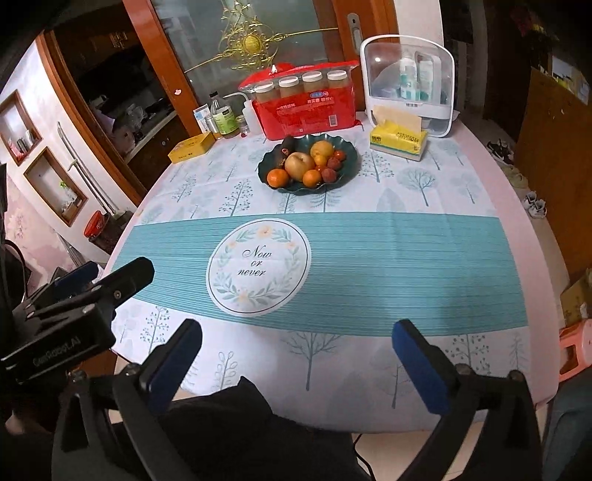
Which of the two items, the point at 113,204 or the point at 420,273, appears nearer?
the point at 420,273

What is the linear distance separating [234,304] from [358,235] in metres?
0.247

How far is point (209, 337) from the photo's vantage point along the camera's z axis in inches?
13.48

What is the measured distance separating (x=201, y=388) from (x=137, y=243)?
472mm

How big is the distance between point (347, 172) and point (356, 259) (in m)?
0.226

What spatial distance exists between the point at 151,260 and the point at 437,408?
59.9 cm

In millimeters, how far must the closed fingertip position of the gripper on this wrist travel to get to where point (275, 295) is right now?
235

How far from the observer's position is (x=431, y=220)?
36.5cm

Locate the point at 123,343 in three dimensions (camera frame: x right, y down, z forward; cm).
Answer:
(-39.2, 20.1, 37.0)

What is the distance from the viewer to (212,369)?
309mm

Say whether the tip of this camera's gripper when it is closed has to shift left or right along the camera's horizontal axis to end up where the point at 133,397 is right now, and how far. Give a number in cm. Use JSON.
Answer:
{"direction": "left", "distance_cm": 6.1}

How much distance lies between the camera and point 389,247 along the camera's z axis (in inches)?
14.09

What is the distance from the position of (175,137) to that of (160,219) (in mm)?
1526

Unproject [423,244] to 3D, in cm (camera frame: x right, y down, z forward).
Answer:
(21.8, -1.7, 34.4)

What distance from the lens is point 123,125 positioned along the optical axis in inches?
42.63

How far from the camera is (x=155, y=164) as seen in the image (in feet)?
4.671

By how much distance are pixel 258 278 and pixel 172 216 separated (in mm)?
361

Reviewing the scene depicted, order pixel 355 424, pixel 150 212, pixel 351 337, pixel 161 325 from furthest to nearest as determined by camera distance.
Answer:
pixel 150 212 → pixel 161 325 → pixel 351 337 → pixel 355 424

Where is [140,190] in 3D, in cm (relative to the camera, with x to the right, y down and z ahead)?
(-107.5, -43.7, 123.4)

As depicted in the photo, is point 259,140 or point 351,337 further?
point 259,140

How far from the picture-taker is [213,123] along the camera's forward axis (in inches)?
28.67

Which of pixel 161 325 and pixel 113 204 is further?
pixel 113 204

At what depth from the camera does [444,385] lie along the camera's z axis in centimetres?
6.1

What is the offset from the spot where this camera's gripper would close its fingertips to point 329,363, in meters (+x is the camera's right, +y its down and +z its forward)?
(0.044, 0.113, 0.153)

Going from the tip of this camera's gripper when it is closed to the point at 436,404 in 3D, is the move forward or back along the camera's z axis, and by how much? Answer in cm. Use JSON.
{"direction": "back", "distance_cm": 6.6}

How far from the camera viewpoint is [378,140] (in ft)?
1.592

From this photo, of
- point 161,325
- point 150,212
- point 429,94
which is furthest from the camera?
point 150,212
